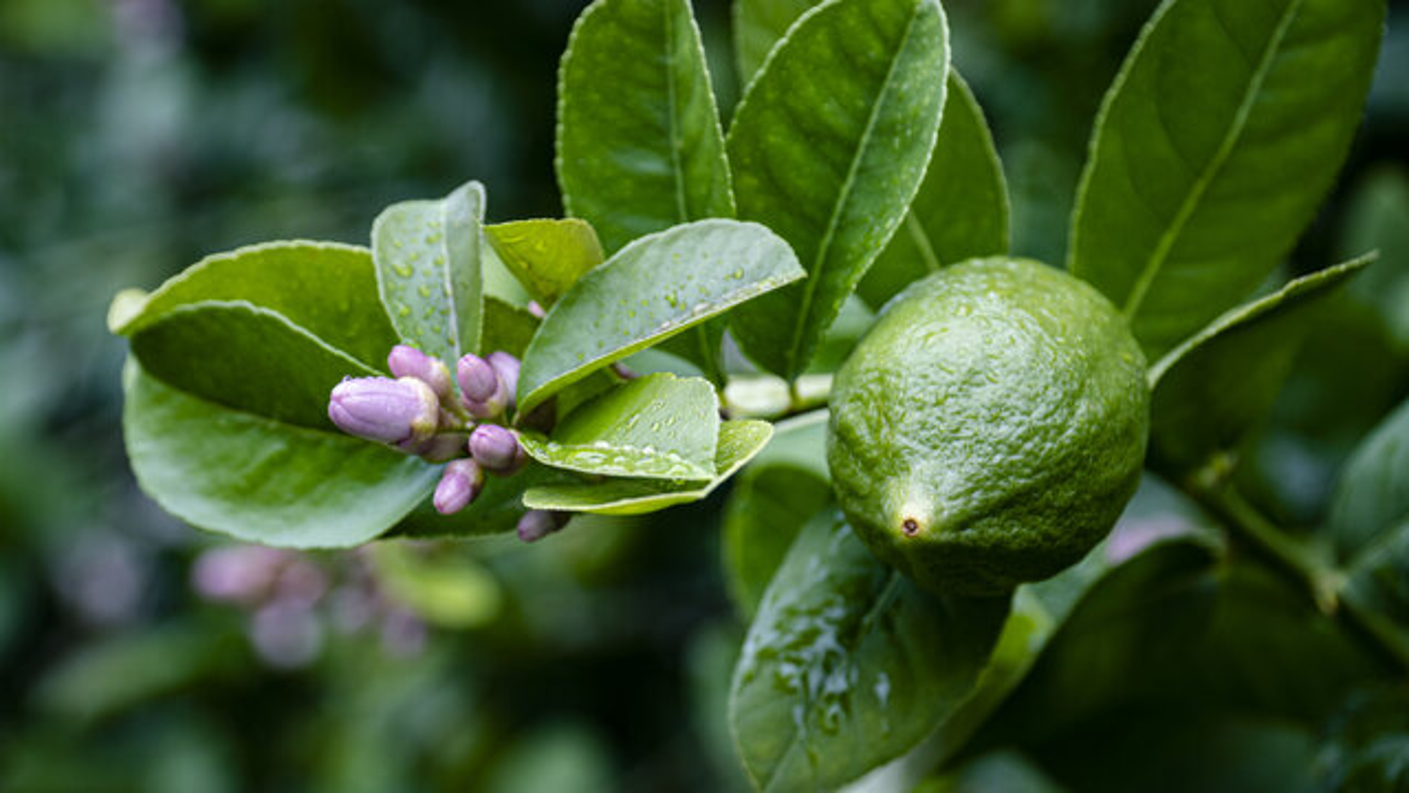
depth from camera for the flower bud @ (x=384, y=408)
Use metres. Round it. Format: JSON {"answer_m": 0.30}
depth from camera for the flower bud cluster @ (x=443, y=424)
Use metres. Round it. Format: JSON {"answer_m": 0.31}
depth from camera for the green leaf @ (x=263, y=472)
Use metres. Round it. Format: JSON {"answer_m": 0.33}
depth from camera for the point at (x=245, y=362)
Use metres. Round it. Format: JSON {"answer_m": 0.33}
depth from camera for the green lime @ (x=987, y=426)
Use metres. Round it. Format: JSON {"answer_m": 0.29}
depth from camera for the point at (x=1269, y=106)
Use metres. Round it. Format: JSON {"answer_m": 0.33}
